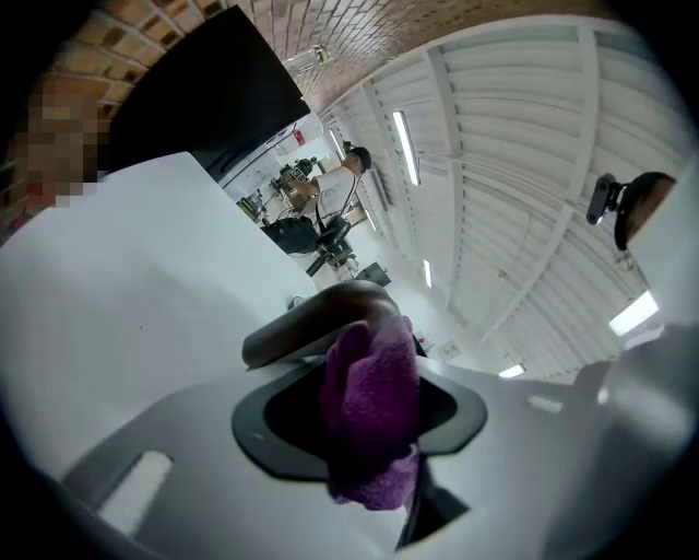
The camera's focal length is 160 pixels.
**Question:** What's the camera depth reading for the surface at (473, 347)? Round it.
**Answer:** 12 ft.

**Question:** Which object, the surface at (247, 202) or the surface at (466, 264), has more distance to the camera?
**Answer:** The surface at (466, 264).

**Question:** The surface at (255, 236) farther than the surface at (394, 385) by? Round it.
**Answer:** 1 ft.

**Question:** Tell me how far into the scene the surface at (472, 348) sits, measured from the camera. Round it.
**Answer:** 12 ft.

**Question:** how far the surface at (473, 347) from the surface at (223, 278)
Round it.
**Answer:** 17 ft.

